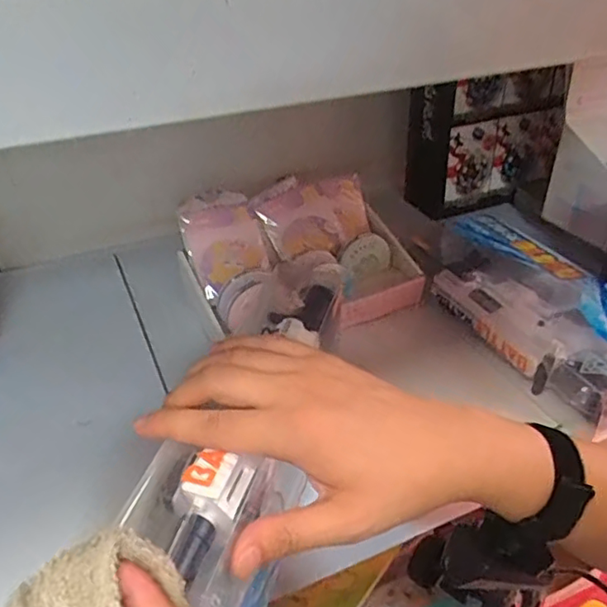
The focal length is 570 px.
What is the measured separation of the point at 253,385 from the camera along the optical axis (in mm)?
327

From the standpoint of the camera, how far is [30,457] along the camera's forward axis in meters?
0.68

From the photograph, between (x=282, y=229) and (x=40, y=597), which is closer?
(x=40, y=597)

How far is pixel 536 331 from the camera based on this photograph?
1.819ft

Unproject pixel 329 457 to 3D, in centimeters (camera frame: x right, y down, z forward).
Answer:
(1.4, 8.1, 30.3)

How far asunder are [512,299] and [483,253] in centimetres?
8.7

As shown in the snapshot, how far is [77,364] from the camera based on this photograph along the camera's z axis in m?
0.68

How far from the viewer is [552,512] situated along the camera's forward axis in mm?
335

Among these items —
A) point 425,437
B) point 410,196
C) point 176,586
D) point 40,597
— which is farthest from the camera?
point 410,196

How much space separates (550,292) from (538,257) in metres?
0.06

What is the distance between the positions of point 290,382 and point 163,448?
0.266 ft

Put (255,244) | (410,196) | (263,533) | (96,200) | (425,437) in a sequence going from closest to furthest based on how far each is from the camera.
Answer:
(263,533) → (425,437) → (255,244) → (96,200) → (410,196)

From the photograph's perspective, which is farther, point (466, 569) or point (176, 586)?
point (466, 569)

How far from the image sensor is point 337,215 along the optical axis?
0.69m

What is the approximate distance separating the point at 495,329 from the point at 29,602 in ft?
1.53

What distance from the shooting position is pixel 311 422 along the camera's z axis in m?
0.31

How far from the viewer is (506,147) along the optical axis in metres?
0.83

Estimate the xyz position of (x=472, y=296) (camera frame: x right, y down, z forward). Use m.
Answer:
(0.175, -0.008, 0.597)

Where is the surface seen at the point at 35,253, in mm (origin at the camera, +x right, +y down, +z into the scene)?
(-373, -69, 788)

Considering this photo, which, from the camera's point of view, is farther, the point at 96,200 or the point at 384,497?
the point at 96,200

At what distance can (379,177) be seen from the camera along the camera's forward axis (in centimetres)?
89.3

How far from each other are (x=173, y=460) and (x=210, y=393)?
0.04 metres

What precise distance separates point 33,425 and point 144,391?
0.436 ft
